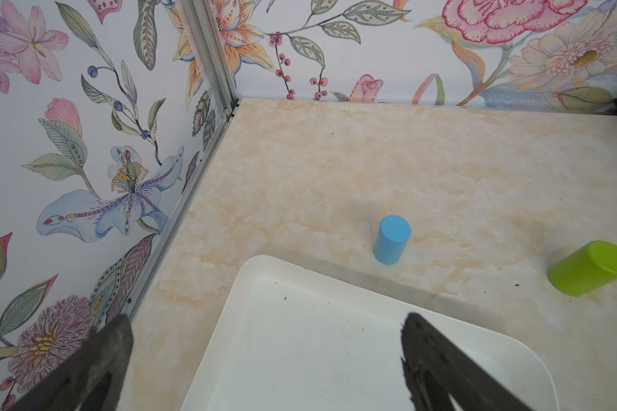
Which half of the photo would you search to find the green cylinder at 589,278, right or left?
right
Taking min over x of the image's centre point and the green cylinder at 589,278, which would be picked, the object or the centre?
the centre
